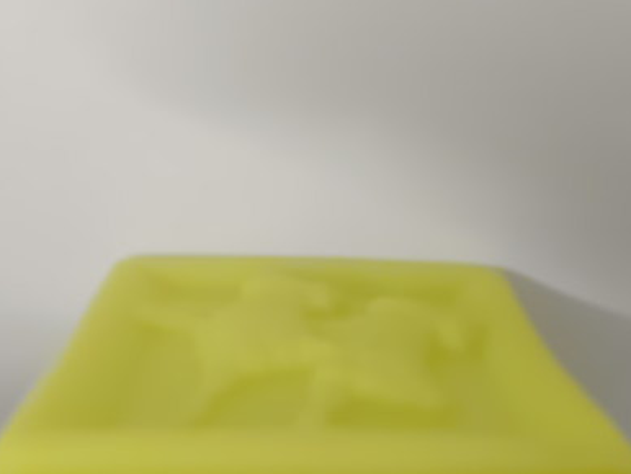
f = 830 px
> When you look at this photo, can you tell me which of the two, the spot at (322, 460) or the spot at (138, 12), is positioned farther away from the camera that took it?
The spot at (138, 12) is the more distant one.
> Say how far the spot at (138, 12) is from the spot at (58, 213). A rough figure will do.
Best guess: 3 cm.
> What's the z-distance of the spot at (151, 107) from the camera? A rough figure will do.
It's 11 cm away.
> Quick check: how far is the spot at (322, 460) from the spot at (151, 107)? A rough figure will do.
Around 6 cm.
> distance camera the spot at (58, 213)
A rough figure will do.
Maybe 12 cm.
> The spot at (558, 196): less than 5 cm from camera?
no
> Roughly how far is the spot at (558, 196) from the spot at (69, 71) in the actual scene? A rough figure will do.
Roughly 7 cm in a straight line.
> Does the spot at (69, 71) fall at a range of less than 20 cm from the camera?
yes
